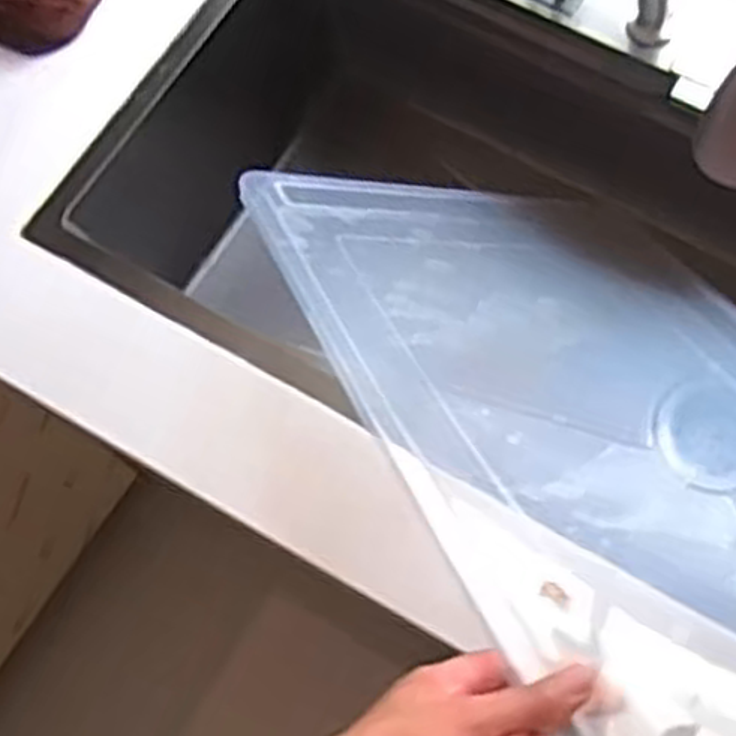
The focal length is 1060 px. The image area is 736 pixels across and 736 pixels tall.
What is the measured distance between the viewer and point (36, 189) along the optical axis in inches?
34.51

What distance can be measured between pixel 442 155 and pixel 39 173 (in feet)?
1.373

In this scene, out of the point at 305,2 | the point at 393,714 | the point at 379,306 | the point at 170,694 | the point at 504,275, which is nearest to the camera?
the point at 393,714

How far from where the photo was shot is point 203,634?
98.20 inches

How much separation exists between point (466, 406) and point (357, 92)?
19.45 inches

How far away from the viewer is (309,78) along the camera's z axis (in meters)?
1.067

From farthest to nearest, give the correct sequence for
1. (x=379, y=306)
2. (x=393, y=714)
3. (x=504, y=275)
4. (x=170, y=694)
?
(x=170, y=694) > (x=504, y=275) > (x=379, y=306) > (x=393, y=714)

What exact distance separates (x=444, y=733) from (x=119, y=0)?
71.7cm

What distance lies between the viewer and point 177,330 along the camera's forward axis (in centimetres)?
81.2

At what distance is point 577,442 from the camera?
0.698m

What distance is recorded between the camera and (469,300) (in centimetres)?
82.9

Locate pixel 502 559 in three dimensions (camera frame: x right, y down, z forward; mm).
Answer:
(74, 105, 576)

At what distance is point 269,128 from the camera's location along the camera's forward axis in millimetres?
1059

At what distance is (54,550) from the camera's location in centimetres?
139.8

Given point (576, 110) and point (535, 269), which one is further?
point (576, 110)

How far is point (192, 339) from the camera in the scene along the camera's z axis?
31.73 inches

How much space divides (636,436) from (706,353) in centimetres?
16.6

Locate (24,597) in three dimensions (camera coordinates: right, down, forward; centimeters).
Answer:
(-43.1, 29.0, 139.3)

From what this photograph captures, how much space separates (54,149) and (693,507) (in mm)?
574

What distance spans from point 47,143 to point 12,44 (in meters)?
0.098

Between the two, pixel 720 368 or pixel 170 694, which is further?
pixel 170 694

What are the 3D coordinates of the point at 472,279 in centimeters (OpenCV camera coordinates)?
(8.6, -7.2, 85.9)

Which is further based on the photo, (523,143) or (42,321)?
(523,143)
